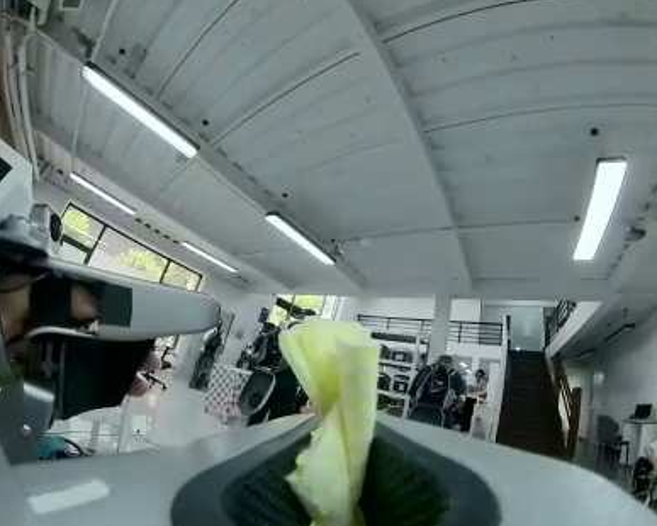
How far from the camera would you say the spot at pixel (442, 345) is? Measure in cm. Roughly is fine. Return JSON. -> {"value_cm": 327}
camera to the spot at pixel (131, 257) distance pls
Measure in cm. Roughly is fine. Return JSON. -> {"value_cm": 463}
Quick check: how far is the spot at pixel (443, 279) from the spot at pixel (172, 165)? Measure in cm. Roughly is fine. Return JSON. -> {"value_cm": 400}
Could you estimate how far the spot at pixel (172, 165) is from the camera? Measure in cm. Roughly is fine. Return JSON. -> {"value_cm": 278}
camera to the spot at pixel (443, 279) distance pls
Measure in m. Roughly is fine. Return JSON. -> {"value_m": 3.65}
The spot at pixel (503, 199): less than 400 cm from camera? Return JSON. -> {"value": true}
